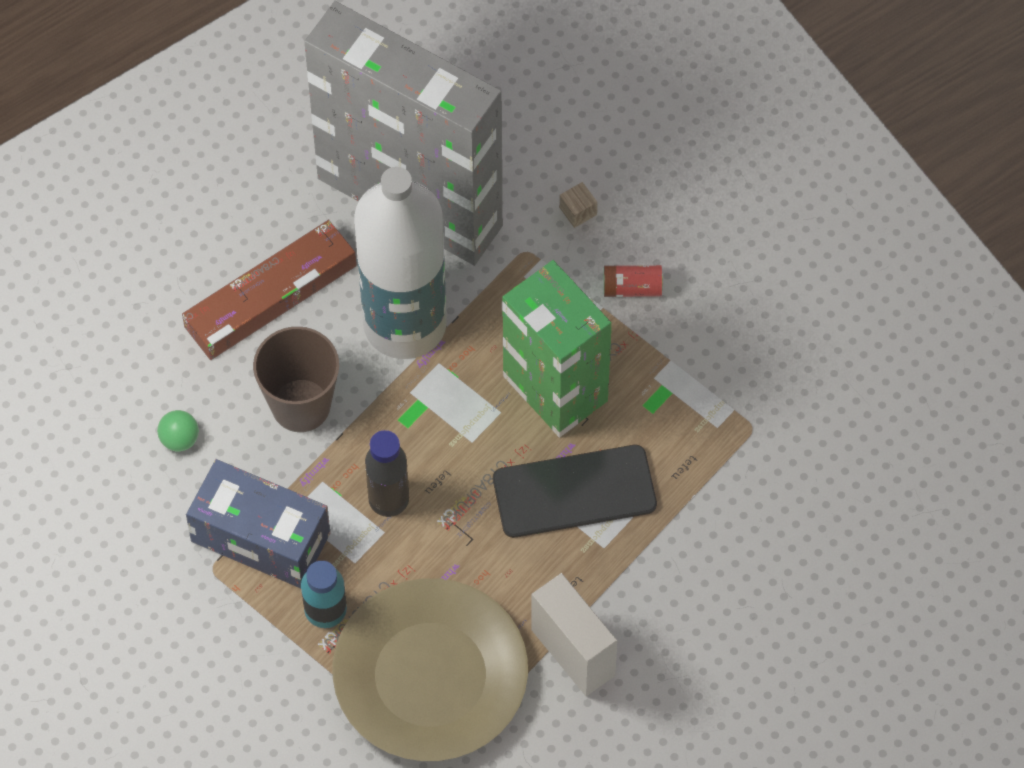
Question: How far away from the viewer does the box at <269, 289> sit (feet)?
Answer: 13.3 ft.

Question: distance from camera to the bottle at <401, 266> (feet)?
Answer: 12.7 ft.

Question: Measure the straight-line distance from the phone at <574, 491> to the bottle at <401, 266>. Answer in feet.
Answer: 1.0 ft.

Question: So how far is the spot at <632, 642> from the box at <269, 289> (feet)?
Answer: 1.8 ft.

Question: Q: distance between the spot at <820, 125> and the spot at <359, 574> (feet)?
Answer: 2.3 ft.

